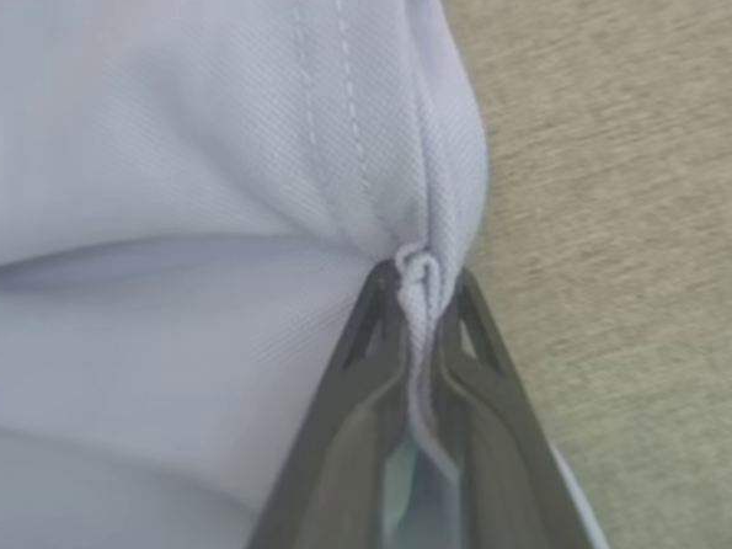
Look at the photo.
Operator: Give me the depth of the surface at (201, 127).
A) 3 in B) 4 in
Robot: B
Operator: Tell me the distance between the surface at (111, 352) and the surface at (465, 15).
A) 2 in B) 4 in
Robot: B
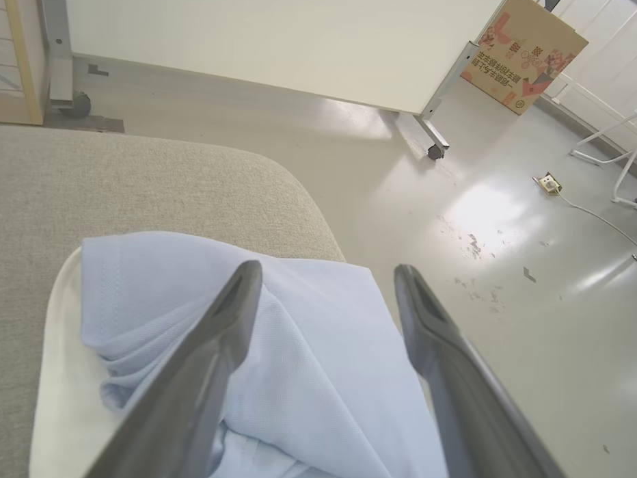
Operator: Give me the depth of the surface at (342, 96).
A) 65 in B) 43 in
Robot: B
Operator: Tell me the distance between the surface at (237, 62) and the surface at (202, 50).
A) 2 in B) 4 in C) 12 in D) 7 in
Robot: B
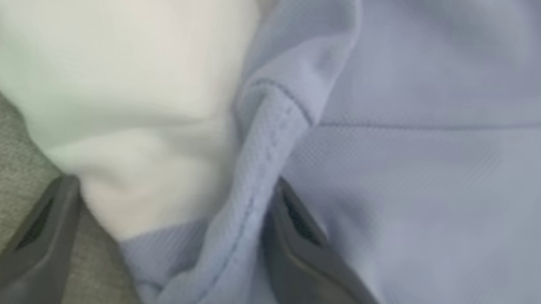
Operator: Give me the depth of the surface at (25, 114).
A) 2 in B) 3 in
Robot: B
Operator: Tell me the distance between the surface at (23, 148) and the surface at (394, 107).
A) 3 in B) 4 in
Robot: B
